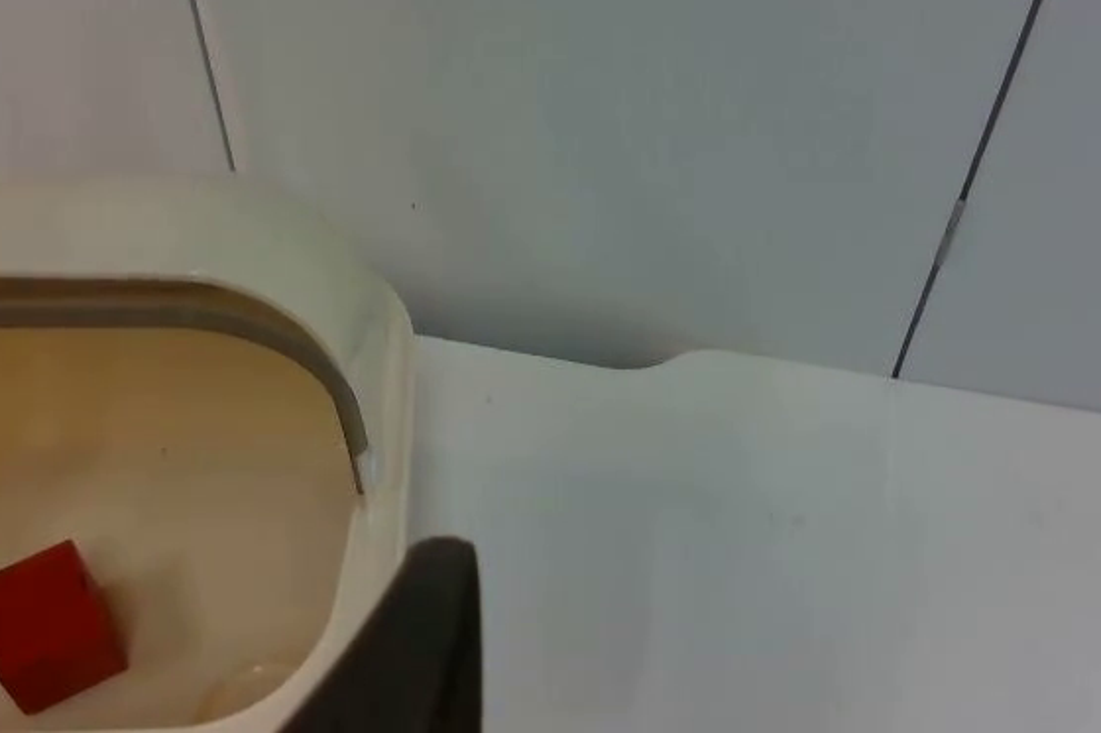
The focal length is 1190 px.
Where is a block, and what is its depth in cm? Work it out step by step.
Location: (46, 625)
Endpoints: (15, 563), (78, 694)
Apparent span = sqrt((78 - 15)^2 + (694 - 563)^2) = 145 px
Actual span: about 6.8 cm
Depth = focal length * actual span / apparent span = 1190 * 6.8 / 145 = 55.8 cm
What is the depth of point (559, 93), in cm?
61.2
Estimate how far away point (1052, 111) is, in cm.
56.3
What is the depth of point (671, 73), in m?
0.589
